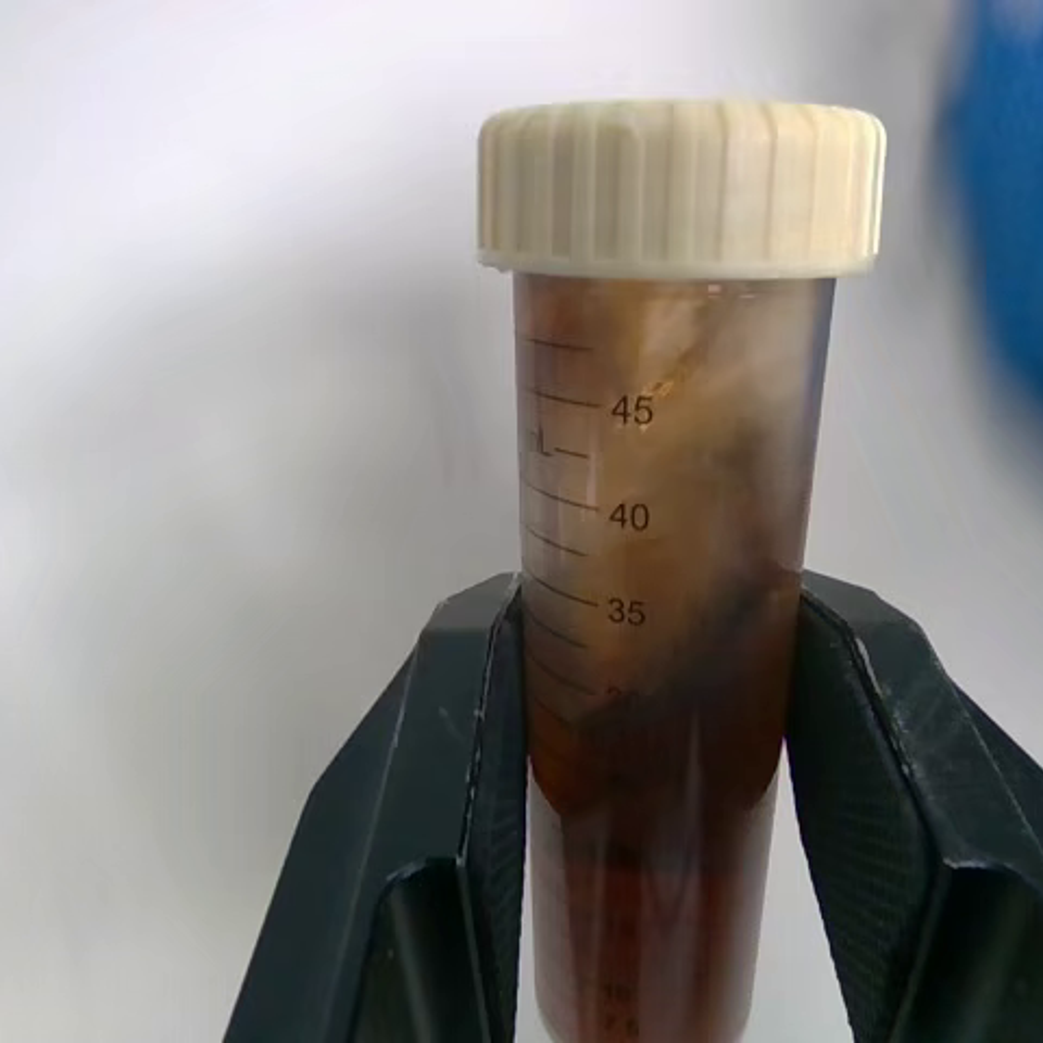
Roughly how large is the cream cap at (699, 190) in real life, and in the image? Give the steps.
Real size ≈ 3.3 cm
Endpoints: (479, 190), (881, 190)
Size in the image = 881 - 479 = 402 px
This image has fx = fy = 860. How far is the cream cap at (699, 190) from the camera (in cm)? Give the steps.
Distance = focal length × real size / size in the image = 860 × 3.3 / 402 = 7.1 cm
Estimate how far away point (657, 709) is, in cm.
7.7
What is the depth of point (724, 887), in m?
0.088
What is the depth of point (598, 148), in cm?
6.4
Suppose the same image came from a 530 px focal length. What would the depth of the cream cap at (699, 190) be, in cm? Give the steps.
Distance = focal length × real size / size in the image = 530 × 3.3 / 402 = 4.4 cm
